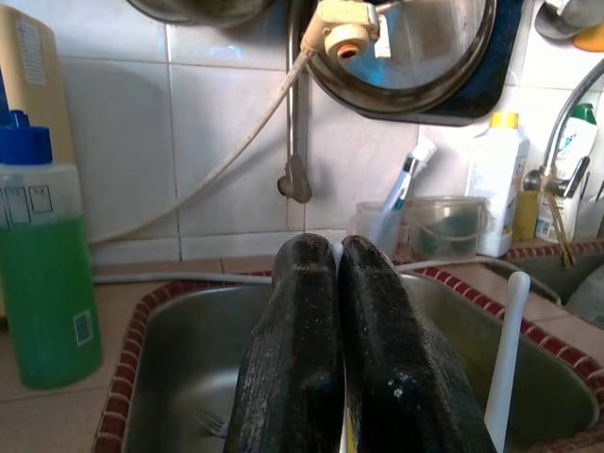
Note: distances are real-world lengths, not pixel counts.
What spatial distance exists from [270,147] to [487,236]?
0.363 metres

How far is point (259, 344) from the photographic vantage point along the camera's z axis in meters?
0.063

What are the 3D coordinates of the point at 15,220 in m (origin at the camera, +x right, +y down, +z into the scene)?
(-0.196, -0.002, 0.257)

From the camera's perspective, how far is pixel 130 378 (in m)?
0.315

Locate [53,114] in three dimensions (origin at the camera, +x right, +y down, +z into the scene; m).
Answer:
(-0.245, -0.107, 0.370)

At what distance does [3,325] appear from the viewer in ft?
1.198

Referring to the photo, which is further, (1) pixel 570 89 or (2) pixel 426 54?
(1) pixel 570 89

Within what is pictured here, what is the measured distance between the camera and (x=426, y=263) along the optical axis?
21.80 inches

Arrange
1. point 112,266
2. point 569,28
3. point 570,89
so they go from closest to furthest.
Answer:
point 112,266, point 569,28, point 570,89

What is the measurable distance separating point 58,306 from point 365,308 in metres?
0.293

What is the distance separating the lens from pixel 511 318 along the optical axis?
119 millimetres

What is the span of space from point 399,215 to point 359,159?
0.107 metres

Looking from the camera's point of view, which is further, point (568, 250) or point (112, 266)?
point (568, 250)

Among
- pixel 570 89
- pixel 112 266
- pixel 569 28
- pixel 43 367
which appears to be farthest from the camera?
pixel 570 89

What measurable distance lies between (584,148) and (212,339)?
2.206 ft

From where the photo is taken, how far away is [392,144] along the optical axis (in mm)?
601

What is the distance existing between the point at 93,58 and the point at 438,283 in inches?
21.00

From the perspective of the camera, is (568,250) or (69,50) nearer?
(69,50)

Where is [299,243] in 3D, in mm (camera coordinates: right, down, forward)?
(-1, 5, 92)

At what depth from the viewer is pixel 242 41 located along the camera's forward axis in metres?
0.505

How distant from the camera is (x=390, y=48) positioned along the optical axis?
48.8cm

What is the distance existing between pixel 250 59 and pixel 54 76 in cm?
23.6

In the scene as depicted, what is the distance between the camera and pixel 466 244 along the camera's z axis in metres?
0.551
